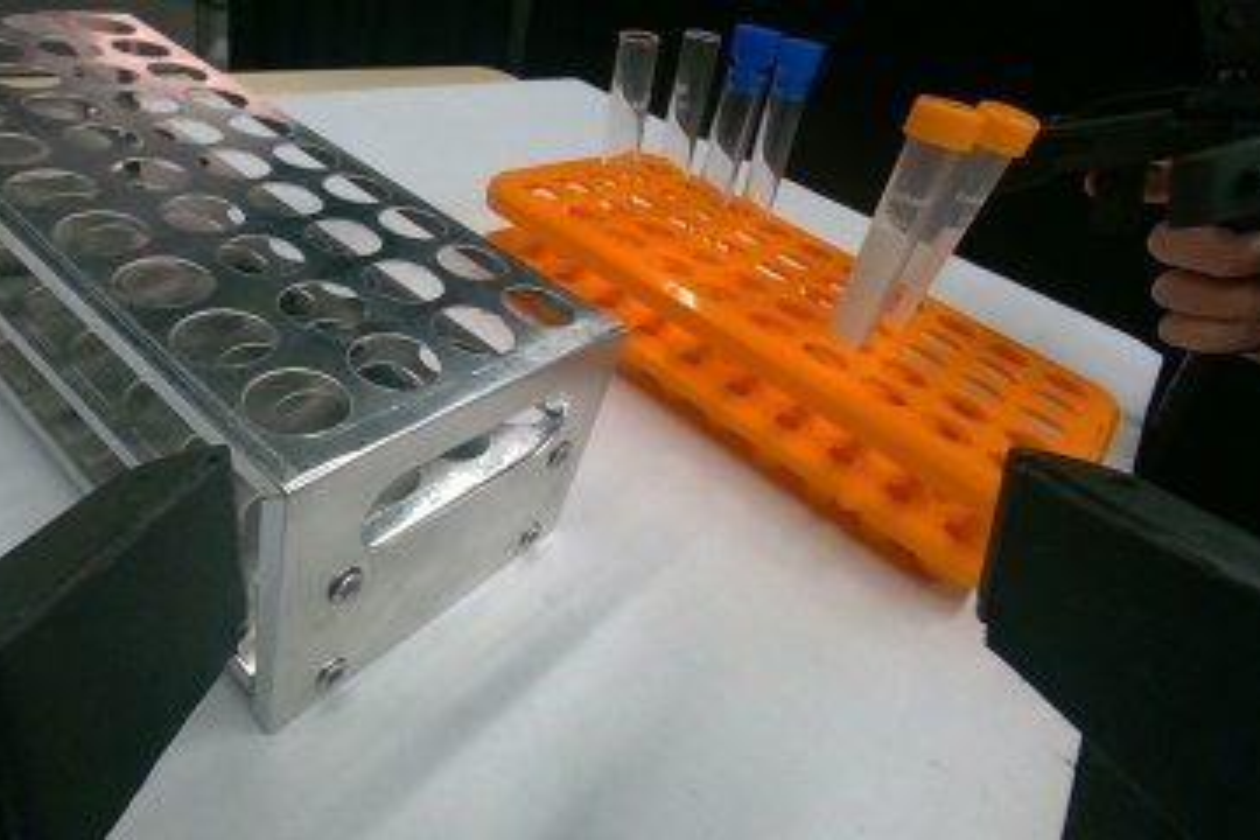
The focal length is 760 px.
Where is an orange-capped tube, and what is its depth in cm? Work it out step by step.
Location: (943, 127)
Edge pixels: (859, 349), (951, 103)
Size in the image = √((951 − 859)² + (349 − 103)²) = 263 px
Physical size ≈ 8.2 cm
Depth = focal length × physical size ÷ size in the image = 760 × 8.2 ÷ 263 = 23.7 cm
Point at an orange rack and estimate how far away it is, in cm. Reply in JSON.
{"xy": [890, 425], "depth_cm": 23.8}
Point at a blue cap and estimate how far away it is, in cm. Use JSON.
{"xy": [796, 50], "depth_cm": 28.9}
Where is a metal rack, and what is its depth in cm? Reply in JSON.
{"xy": [194, 288], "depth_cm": 15.6}
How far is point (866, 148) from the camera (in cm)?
81.0
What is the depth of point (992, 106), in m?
0.255
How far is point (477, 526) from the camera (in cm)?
18.7
